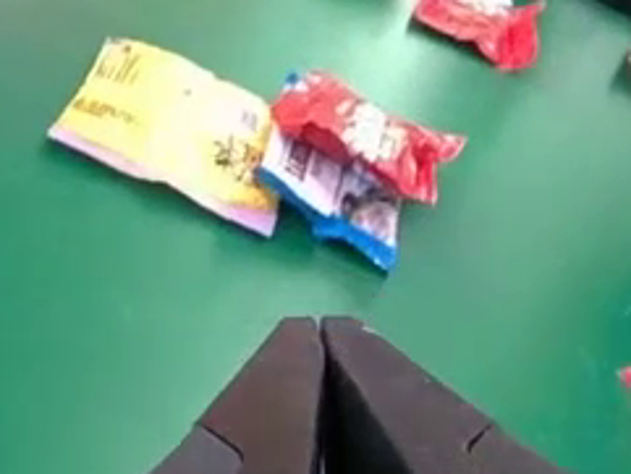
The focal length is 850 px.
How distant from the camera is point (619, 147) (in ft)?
1.579

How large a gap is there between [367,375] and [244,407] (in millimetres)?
15

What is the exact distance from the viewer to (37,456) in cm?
19.7

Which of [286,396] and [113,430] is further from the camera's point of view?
[113,430]

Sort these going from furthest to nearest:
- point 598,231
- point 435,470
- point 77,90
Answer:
point 598,231, point 77,90, point 435,470

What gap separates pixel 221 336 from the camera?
9.84 inches

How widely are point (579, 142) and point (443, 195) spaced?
135 mm

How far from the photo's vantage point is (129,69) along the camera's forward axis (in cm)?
31.4

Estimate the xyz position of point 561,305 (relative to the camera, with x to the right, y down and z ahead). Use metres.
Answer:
(0.095, 0.026, 0.341)

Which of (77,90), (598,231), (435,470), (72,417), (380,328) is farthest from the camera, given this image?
(598,231)

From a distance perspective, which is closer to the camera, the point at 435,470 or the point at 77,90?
the point at 435,470

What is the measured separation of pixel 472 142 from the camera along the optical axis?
41.0cm

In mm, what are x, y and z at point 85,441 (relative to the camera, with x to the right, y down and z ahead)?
(-57, 50, 205)

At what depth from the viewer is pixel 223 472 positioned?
0.215 feet

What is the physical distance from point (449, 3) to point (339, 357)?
0.446 meters

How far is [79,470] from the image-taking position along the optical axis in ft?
0.655

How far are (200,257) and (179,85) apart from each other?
84 millimetres

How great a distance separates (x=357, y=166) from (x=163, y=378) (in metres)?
0.127

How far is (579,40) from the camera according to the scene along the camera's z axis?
588 mm

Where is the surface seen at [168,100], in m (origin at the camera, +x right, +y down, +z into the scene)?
(-0.055, -0.050, 0.310)

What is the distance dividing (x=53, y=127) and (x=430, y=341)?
0.146 meters

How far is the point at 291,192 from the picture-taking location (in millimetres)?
292

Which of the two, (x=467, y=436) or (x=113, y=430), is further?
(x=113, y=430)
